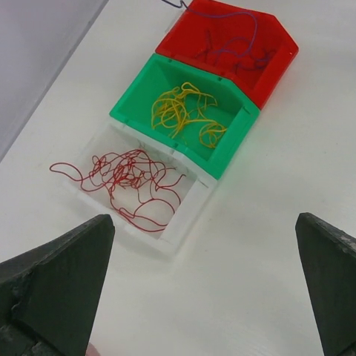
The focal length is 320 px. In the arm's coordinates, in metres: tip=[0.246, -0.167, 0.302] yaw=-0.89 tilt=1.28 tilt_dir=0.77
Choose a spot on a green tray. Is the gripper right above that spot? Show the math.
Green tray: at (128, 113)
Spot straight below the gripper: (271, 275)
Offset right in the picture ≈ -0.185 m
Offset up in the picture ≈ 0.232 m
Picture right, in the arm's axes = (cos(yaw), sin(yaw)) = (cos(-0.89), sin(-0.89)) = (0.629, -0.777)
Picture up, in the arm's axes = (-sin(yaw), cos(yaw)) = (0.777, 0.629)
Move = offset right × picture right + offset up × picture up = -0.185 × (0.629, -0.777) + 0.232 × (0.777, 0.629) = (0.064, 0.290) m
Target = tip + move = (0.246, -0.167) + (0.064, 0.290) = (0.310, 0.123) m
Length of the move = √(0.064² + 0.290²) = 0.297 m
Lined up (within 0.02 m)? 0.297 ≥ 0.02, so no
